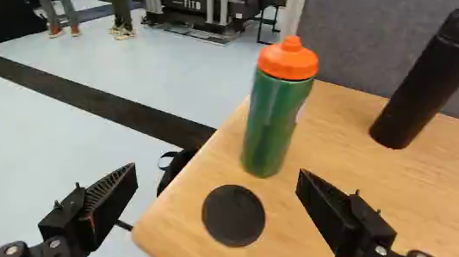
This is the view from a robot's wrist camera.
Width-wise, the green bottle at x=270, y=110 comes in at 6.2 centimetres.
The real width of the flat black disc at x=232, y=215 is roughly 8.9 centimetres.
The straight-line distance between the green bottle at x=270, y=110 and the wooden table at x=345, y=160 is 22.9 centimetres.
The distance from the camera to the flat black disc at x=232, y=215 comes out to 29.0 centimetres.
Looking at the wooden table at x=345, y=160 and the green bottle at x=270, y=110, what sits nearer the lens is the green bottle.
